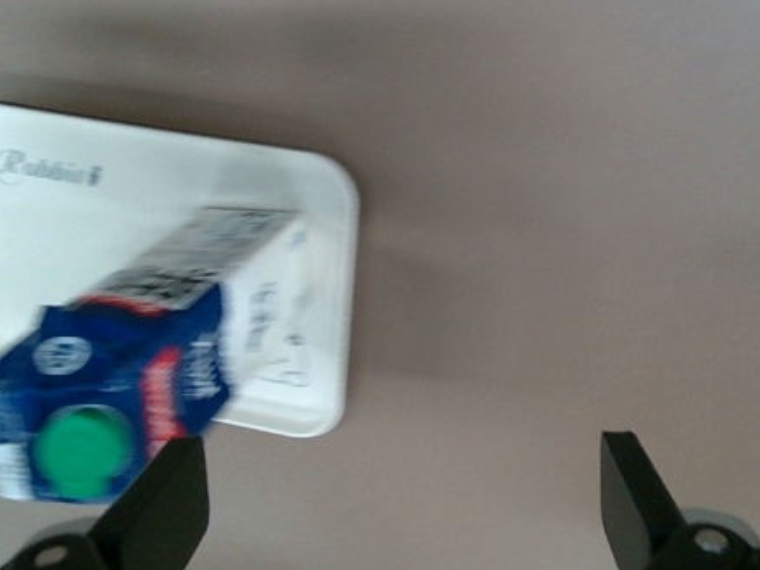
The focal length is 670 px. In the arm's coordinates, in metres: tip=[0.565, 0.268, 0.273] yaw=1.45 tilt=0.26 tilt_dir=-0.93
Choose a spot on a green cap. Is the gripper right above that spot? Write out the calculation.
Green cap: pixel (85, 444)
Going straight down, the gripper lands at: (509, 172)
Offset right in the image ≈ -0.151 m
Offset up in the image ≈ -0.068 m
Image right, in the arm's axes = (cos(yaw), sin(yaw)) = (cos(1.45), sin(1.45)) = (0.121, 0.993)
Image up, in the arm's axes = (-sin(yaw), cos(yaw)) = (-0.993, 0.121)
Move = offset right * image right + offset up * image up = -0.151 * (0.121, 0.993) + (-0.068) * (-0.993, 0.121) = (0.049, -0.158) m
Goal = tip + move = (0.565, 0.268) + (0.049, -0.158) = (0.614, 0.110) m
Distance to move = sqrt(0.049^2 + (-0.158)^2) = 0.165 m
Lined up (within 0.02 m)? 0.165 >= 0.02, so no
